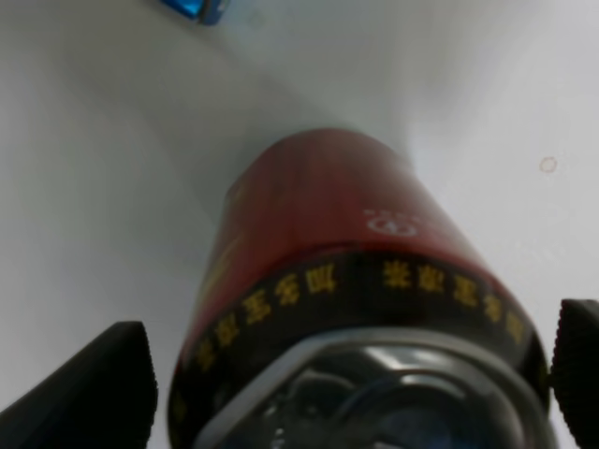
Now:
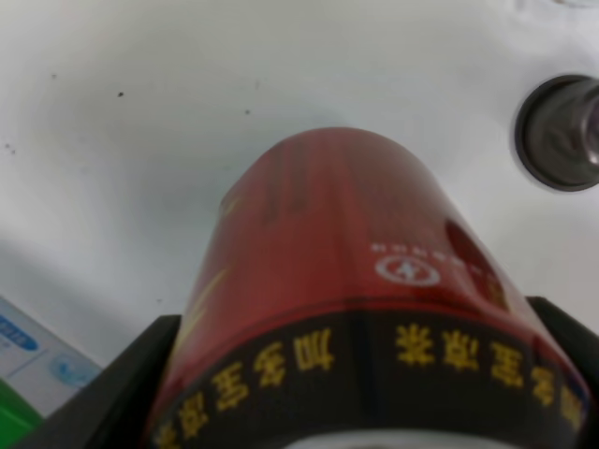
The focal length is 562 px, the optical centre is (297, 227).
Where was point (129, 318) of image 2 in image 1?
out of view
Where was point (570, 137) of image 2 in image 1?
out of view
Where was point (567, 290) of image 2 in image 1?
out of view
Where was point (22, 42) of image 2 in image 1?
out of view
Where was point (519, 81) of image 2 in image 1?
out of view
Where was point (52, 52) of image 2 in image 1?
out of view
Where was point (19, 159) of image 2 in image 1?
out of view
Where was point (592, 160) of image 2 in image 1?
out of view
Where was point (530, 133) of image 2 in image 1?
out of view
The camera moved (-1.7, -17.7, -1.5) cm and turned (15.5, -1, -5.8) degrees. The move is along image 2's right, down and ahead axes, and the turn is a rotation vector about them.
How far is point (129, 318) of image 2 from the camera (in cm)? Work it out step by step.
Same point in image 1: out of view, so can't triangulate
Estimated depth ≈ 17.5 cm
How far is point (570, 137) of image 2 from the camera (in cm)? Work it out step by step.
Same point in image 1: out of view, so can't triangulate
Estimated depth ≈ 15.9 cm
